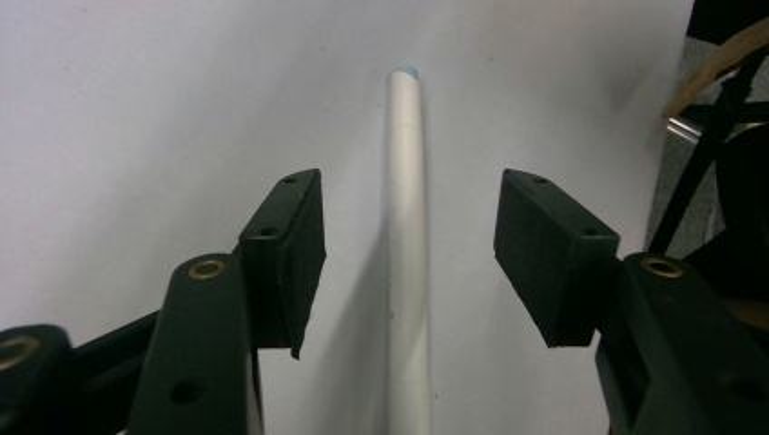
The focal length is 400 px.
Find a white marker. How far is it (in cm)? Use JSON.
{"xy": [408, 376], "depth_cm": 12.3}
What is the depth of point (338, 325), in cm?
13.5
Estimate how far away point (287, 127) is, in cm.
15.3
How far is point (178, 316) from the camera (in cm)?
6.1
